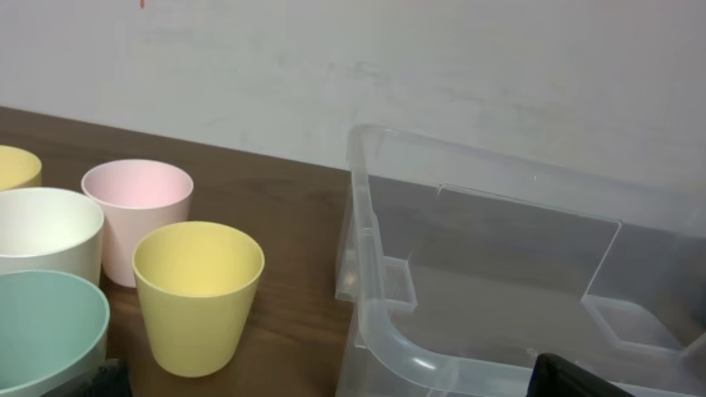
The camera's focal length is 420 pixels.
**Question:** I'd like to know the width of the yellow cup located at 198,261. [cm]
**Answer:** Around 7.1 centimetres, I'd say.

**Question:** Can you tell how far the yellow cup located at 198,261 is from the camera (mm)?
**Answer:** About 293 millimetres from the camera.

